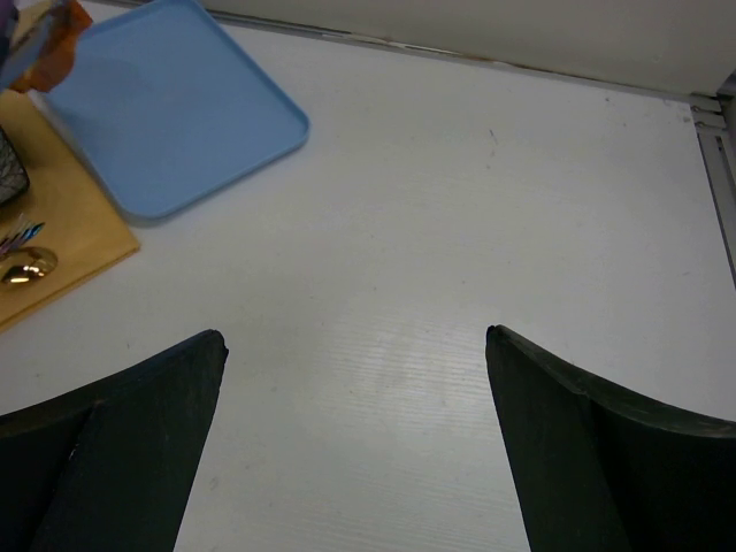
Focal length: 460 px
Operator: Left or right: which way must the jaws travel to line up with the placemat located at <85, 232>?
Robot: Left, that's it.
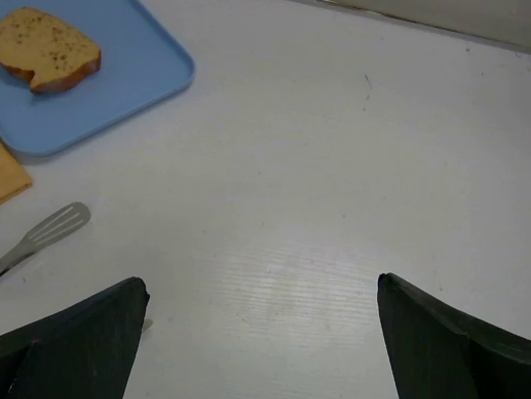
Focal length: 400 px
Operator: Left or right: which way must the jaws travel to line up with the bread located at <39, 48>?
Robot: Left, that's it.
